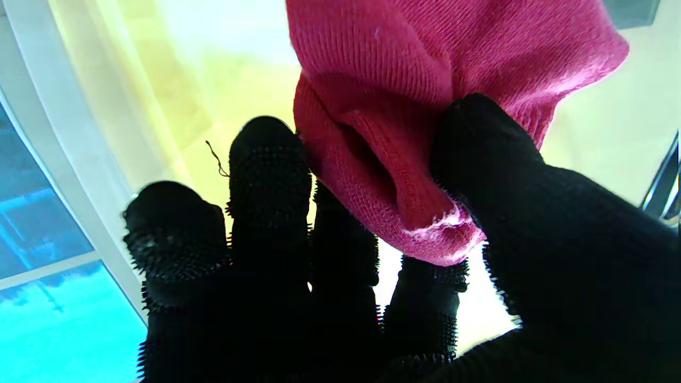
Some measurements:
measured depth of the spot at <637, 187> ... 0.824 metres
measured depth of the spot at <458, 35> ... 0.093 metres
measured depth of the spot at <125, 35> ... 0.311 metres
